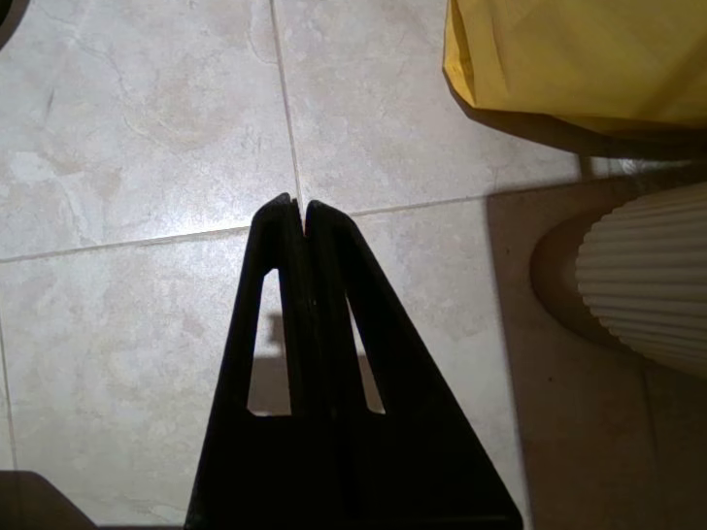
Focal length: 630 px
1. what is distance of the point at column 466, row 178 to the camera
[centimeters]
Roughly 63.8 cm
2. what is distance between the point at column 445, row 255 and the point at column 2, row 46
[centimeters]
Roughly 48.7 cm
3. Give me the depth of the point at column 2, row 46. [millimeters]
Roughly 575 mm
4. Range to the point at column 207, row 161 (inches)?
Roughly 23.7 in
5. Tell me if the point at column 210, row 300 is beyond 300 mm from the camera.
Yes
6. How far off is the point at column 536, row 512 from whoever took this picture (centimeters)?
Roughly 63.6 cm
